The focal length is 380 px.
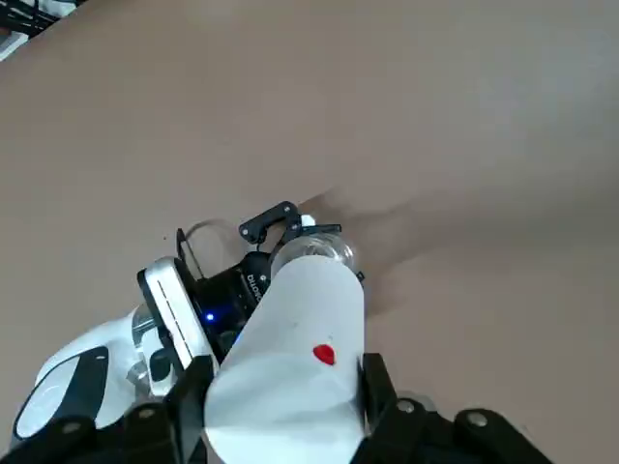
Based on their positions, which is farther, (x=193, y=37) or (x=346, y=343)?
(x=193, y=37)

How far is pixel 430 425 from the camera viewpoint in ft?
0.327

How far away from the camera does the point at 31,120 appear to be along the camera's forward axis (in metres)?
0.479

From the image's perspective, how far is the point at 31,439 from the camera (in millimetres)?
94

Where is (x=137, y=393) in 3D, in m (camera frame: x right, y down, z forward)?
(-0.153, 0.142, 0.330)

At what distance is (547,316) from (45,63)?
2.128 ft

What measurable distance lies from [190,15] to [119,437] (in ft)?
1.469

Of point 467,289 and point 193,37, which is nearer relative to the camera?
point 467,289

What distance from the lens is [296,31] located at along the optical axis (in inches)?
15.57

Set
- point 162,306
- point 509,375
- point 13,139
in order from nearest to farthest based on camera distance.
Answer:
point 162,306, point 509,375, point 13,139

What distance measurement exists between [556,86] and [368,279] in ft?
0.856

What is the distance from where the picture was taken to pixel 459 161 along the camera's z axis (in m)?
0.376

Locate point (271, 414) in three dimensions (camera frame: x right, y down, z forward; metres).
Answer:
(-0.014, 0.063, 0.129)

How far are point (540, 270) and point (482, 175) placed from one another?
11.1 centimetres

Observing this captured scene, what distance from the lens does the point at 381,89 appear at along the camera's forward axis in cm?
38.4

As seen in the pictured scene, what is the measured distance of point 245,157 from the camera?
1.390ft

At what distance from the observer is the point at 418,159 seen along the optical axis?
0.384 metres

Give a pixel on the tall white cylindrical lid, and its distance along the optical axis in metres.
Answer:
(290, 373), 0.126 metres
